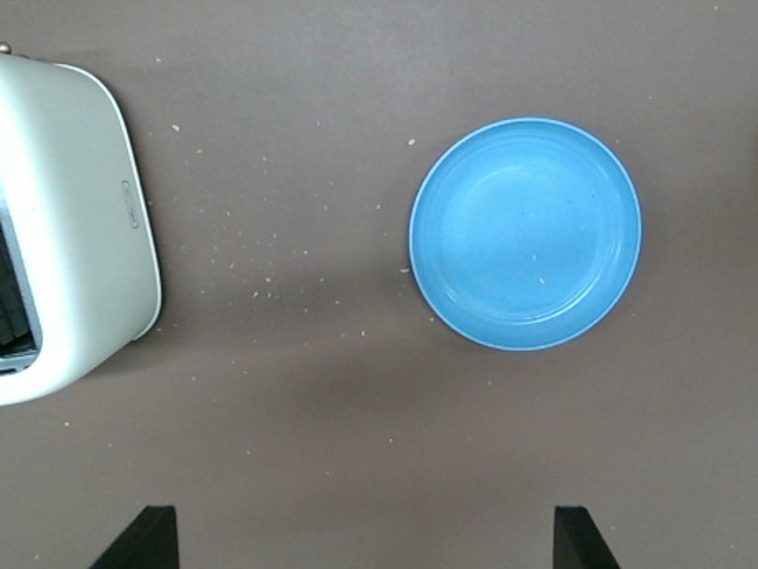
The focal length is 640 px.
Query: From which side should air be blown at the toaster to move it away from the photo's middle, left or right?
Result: right
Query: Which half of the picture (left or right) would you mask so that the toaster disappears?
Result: left
